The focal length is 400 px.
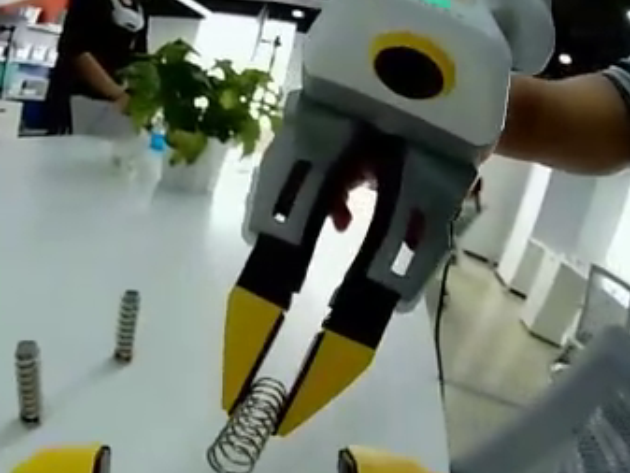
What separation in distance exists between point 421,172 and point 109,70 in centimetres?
145.7

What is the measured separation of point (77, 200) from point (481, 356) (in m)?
2.834

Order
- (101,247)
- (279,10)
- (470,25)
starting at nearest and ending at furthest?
(470,25)
(101,247)
(279,10)

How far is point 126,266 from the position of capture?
39.7 centimetres

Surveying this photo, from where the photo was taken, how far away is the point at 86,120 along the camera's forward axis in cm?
120.2

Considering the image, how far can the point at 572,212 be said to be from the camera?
4.348 metres

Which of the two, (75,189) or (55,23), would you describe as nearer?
(75,189)

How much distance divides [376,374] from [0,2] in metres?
5.753

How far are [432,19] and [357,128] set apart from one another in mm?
63

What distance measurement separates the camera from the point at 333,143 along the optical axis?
154mm

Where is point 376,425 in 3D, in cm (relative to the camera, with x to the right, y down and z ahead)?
(5.3, 14.4, 28.2)

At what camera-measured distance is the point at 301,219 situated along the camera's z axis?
14.9cm

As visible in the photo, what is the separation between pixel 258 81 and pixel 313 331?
1.986 ft

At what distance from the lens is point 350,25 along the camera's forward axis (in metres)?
0.107

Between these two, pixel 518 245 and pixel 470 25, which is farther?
pixel 518 245

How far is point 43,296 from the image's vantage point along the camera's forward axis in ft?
0.942

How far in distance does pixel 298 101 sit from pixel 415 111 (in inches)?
1.96

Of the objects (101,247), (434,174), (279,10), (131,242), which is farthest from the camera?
(279,10)

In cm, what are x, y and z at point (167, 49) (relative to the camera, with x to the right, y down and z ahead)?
(-31.7, -43.9, 79.2)

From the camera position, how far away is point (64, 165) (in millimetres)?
759

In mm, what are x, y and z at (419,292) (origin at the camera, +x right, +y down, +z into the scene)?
(41, 21, 148)

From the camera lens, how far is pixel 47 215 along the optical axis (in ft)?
1.504

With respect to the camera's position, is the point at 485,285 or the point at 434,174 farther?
the point at 485,285
